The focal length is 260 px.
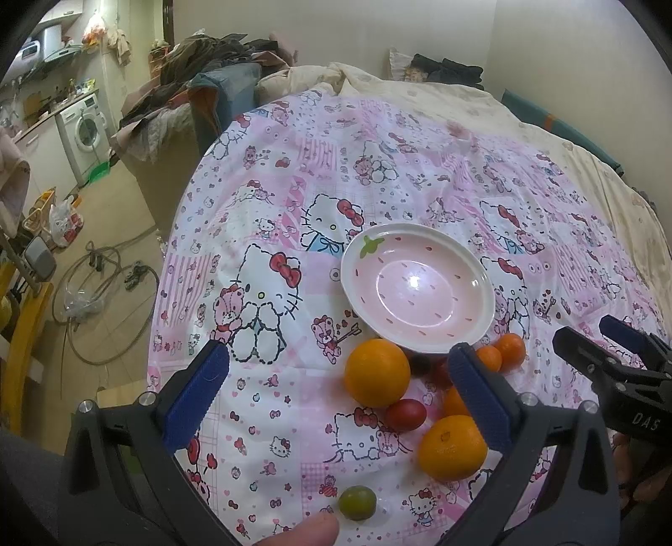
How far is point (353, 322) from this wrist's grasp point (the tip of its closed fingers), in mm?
145

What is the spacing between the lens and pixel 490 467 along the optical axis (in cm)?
15.9

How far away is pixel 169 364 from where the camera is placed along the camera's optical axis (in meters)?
0.242

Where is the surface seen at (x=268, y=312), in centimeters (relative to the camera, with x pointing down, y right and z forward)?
(4.2, -6.9, 24.9)

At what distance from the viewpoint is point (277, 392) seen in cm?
20.8

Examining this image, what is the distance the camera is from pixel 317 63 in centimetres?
110.6

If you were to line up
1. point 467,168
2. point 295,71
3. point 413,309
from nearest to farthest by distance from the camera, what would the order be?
point 413,309, point 467,168, point 295,71

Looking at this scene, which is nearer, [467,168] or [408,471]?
[408,471]

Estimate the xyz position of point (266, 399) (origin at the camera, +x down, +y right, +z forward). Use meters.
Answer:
(0.114, -0.062, 0.201)

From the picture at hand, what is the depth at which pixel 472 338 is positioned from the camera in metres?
0.247

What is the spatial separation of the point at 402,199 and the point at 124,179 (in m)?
1.970

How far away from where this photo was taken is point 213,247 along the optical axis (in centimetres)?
32.5

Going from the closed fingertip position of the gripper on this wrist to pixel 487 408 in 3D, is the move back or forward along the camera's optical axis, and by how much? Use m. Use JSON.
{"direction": "back", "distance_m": 0.064}

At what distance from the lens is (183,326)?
25.8 centimetres

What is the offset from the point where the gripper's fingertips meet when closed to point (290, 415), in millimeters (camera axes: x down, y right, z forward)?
(91, -40, 65)

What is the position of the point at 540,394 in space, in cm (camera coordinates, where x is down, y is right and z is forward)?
(14.2, 23.1, 20.1)

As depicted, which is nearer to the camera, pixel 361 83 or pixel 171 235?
pixel 171 235

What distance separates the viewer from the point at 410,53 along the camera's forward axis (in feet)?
3.782

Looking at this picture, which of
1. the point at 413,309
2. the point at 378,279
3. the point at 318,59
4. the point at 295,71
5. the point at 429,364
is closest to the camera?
the point at 429,364

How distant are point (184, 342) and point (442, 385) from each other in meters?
0.281

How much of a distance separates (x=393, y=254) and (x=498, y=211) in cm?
26.9

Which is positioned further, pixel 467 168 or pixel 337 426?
pixel 467 168

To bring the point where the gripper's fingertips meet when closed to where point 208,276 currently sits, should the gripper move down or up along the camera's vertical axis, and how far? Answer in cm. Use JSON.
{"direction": "up", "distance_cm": 2.6}

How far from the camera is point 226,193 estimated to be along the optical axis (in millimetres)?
383

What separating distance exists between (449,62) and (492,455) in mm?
1855

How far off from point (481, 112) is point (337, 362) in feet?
4.277

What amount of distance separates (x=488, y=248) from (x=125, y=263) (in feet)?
4.384
